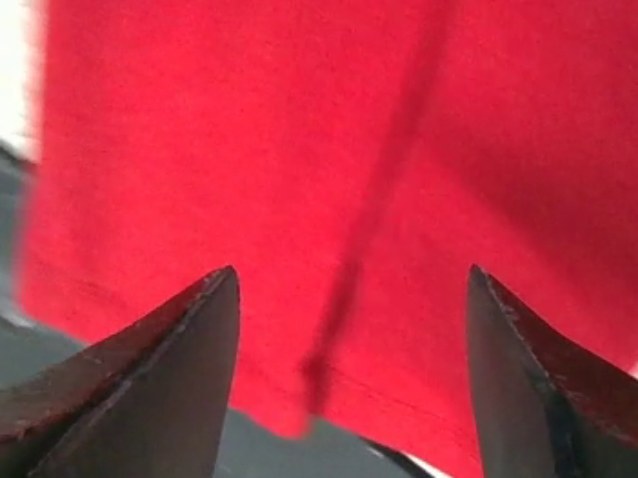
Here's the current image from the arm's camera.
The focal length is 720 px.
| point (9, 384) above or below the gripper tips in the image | below |
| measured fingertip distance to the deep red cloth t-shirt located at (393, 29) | 8 cm |
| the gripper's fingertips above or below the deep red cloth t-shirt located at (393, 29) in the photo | below |
